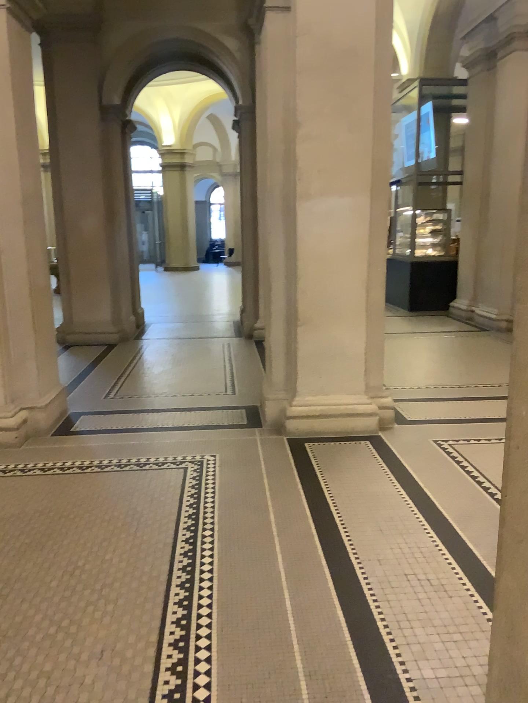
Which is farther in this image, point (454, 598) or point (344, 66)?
point (344, 66)

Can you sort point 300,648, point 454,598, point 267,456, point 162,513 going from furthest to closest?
point 267,456
point 162,513
point 454,598
point 300,648

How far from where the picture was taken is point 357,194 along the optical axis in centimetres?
414

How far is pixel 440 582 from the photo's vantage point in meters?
2.52

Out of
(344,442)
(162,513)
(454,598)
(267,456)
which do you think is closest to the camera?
(454,598)

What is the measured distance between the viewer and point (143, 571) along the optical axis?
103 inches

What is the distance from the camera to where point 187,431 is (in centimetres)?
445

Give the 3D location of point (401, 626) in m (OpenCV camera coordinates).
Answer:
(0.53, 1.09, 2.25)

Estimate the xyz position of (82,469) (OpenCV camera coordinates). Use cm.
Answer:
(-116, 81, 377)

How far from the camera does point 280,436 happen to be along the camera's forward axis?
432 cm

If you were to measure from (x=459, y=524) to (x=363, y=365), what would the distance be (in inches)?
64.6

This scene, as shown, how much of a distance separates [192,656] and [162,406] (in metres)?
2.91

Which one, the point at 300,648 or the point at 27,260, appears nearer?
the point at 300,648

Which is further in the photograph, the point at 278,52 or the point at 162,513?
the point at 278,52

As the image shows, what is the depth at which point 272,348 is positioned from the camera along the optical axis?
4680 mm

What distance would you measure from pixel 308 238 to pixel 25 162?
213 centimetres

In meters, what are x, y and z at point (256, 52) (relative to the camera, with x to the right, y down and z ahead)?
(-0.05, -2.13, 4.25)

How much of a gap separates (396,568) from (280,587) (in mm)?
540

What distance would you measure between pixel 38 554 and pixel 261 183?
2.96 metres

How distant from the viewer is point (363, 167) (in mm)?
4117

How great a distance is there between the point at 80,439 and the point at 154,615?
223cm

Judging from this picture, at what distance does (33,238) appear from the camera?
4.37 m

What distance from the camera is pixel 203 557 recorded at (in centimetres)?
273
